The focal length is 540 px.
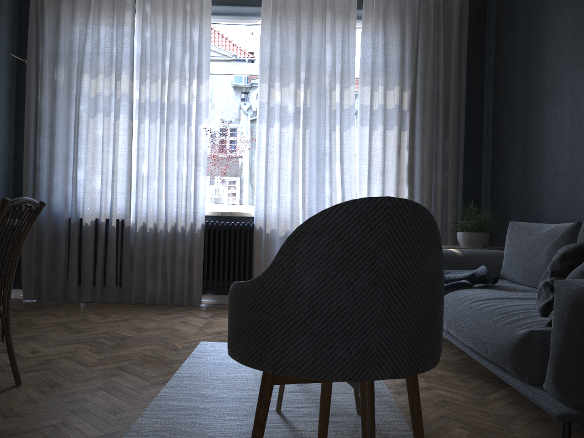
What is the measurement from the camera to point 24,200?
7.17 ft

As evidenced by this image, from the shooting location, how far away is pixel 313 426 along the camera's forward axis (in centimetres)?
197

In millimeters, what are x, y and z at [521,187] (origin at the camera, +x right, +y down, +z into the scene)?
(1737, -238, 4085)

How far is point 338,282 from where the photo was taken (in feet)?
4.31

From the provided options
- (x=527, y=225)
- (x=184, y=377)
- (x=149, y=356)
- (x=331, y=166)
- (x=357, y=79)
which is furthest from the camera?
(x=357, y=79)

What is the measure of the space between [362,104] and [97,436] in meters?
3.65

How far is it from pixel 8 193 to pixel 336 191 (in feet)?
9.69

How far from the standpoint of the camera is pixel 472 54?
4959mm

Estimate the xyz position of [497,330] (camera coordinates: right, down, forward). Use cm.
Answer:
(78, 42, 205)

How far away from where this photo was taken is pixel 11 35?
491 cm

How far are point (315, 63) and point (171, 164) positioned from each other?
5.08ft

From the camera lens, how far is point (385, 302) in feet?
4.38

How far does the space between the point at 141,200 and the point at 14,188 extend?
123cm

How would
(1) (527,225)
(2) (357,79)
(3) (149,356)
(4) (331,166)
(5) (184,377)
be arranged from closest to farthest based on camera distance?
(5) (184,377), (3) (149,356), (1) (527,225), (4) (331,166), (2) (357,79)

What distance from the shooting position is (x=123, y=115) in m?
4.83

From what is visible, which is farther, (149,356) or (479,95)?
(479,95)

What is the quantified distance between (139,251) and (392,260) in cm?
380

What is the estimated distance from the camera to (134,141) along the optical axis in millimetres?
4784

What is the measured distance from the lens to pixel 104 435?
185cm

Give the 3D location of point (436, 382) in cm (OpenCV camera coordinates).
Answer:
(69, 78, 259)

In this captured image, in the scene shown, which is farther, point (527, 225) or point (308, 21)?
point (308, 21)

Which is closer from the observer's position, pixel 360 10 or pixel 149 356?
pixel 149 356

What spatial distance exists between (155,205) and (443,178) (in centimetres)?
254
